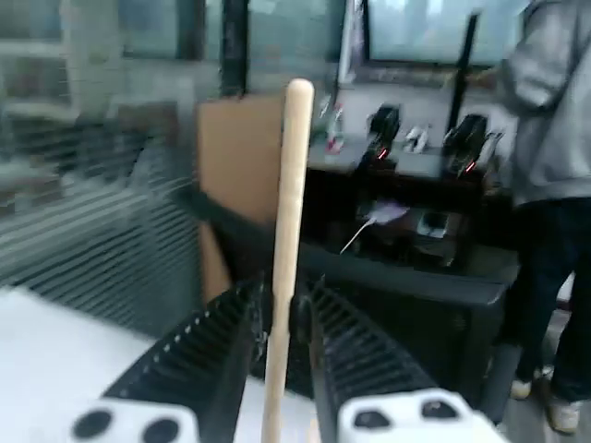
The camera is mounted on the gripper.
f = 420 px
Question: Give me the depth of point [521, 83].
(1) 182.9 inches
(2) 86.6 inches
(3) 385.9 inches
(4) 41.0 inches
Answer: 4

Question: I want to know how far point [521, 83] is from point [439, 29].
(1) 39.7 inches
(2) 87.3 inches
(3) 8.2 inches
(4) 18.1 inches
Answer: 1

Question: nearer the camera? point [569, 193] or point [397, 91]
(1) point [397, 91]
(2) point [569, 193]
Answer: 2

Question: Between point [397, 91] and point [569, 193], how far is it?
(1) 28.2 inches
(2) 17.1 inches
(3) 46.4 inches
Answer: 3

